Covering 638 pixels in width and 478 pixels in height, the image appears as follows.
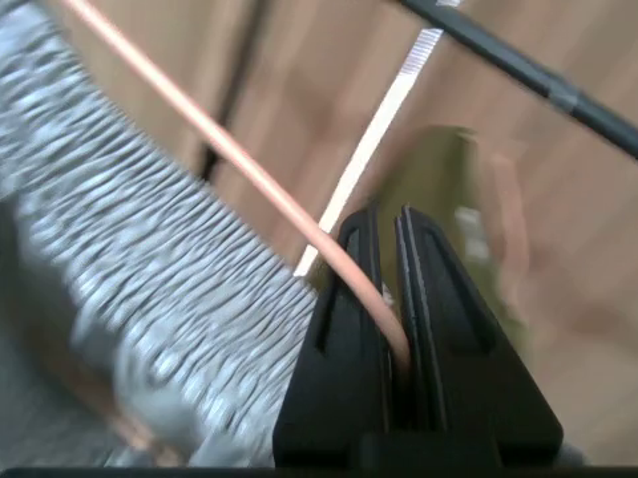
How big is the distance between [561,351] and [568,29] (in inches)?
20.41

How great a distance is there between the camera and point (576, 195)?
0.594 metres

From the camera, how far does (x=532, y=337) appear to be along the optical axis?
0.747 m

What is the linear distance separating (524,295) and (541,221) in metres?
0.145

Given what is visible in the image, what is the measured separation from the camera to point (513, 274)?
0.702 metres

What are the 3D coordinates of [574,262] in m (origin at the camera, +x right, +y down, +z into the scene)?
(0.395, 0.036, 0.642)

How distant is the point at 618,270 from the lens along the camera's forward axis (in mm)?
614

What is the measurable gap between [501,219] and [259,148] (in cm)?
44.5

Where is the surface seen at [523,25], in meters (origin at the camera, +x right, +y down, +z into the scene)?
(0.254, -0.267, 0.520)

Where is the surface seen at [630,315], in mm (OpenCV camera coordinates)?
(485, 119, 639)

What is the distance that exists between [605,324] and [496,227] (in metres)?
0.239

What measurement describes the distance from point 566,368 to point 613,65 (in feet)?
1.677

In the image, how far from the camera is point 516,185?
627mm

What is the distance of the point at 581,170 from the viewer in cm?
57.4

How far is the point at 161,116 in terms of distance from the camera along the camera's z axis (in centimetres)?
93.0

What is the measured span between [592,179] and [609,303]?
21.3 cm

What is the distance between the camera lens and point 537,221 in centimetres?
63.8

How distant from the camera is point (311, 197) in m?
0.826
